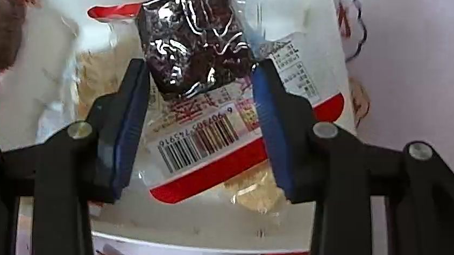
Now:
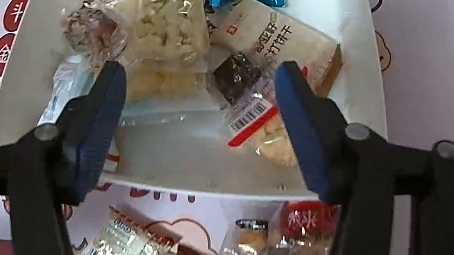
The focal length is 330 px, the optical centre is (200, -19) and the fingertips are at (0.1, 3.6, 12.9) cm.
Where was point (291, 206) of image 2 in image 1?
out of view
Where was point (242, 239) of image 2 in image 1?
out of view
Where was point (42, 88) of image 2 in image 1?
[27, 134]
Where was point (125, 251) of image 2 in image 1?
out of view
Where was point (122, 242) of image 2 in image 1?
out of view
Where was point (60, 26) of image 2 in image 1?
[43, 74]
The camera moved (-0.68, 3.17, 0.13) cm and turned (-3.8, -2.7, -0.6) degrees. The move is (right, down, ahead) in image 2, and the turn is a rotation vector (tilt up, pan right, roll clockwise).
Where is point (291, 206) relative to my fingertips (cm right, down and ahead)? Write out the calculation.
In image 1: out of view, so can't triangulate
Depth ≈ 18.1 cm
Right of the camera ≈ 6.2 cm
Down from the camera ≈ 15.4 cm
From the fingertips = (right, down, depth) - fingertips = (6.2, 15.4, 18.1) - (0.1, 3.6, 12.9) = (6.1, 11.8, 5.2) cm
If I closed now, would that point be between the fingertips? no
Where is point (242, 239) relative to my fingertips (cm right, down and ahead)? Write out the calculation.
In image 1: out of view, so can't triangulate
Depth ≈ 18.7 cm
Right of the camera ≈ 3.1 cm
Down from the camera ≈ 19.1 cm
From the fingertips = (right, down, depth) - fingertips = (3.1, 19.1, 18.7) - (0.1, 3.6, 12.9) = (3.0, 15.5, 5.8) cm
If I closed now, would that point be between the fingertips? no
